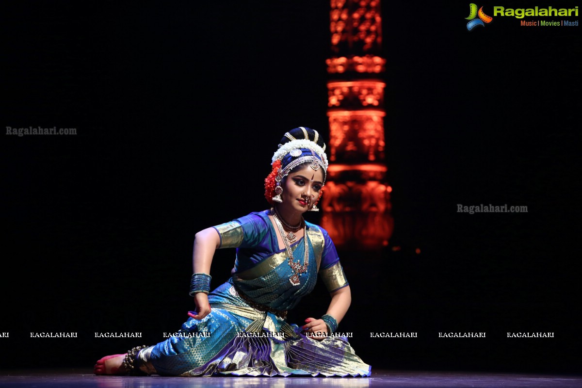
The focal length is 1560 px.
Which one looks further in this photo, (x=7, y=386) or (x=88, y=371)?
(x=88, y=371)

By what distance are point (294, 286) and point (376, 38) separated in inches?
128

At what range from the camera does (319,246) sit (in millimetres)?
6934

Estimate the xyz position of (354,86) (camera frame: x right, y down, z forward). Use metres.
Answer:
(0.39, -0.65, 9.52)

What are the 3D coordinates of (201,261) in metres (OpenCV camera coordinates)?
(-0.36, 0.27, 6.25)

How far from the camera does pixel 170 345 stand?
6.24 metres

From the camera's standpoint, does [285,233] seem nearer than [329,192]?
Yes

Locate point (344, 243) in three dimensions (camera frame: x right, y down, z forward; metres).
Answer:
(0.32, 0.29, 9.31)

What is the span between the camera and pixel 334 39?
9602 millimetres

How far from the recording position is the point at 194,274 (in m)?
6.24

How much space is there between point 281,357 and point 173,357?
48cm

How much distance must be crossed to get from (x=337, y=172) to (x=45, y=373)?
3393 millimetres

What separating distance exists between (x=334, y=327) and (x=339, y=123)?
3.09 meters

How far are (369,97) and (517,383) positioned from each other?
160 inches

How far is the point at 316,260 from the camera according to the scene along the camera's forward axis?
6.95 m

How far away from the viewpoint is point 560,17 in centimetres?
920

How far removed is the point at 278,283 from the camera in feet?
21.5

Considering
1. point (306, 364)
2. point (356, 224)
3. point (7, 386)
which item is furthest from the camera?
point (356, 224)

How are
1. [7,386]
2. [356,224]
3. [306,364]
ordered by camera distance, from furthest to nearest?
[356,224] > [306,364] > [7,386]

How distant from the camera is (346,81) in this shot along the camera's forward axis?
9531 millimetres

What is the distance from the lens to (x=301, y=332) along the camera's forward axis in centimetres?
676

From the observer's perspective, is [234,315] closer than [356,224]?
Yes

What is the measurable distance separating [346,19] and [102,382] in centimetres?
433
